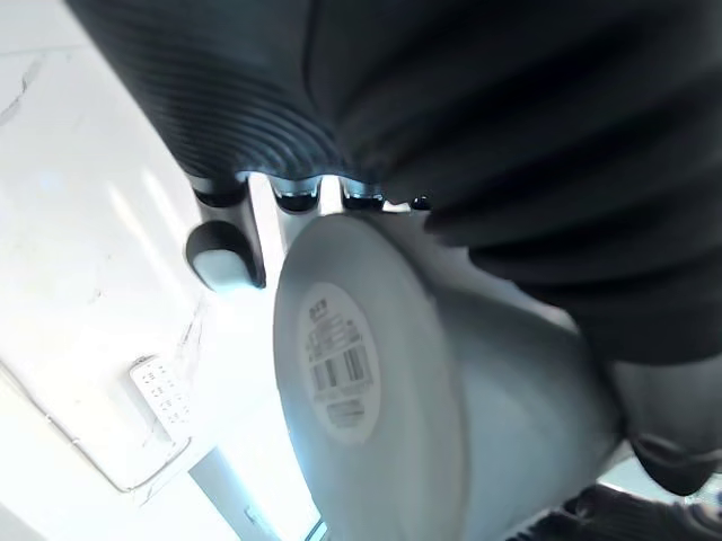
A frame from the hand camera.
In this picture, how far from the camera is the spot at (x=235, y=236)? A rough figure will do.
Looks like 11 centimetres.
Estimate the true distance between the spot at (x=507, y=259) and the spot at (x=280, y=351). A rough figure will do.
About 8 centimetres, straight-line.
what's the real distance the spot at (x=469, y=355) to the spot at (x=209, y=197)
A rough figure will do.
About 9 centimetres apart.
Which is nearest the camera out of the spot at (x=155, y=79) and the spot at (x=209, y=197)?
That would be the spot at (x=155, y=79).
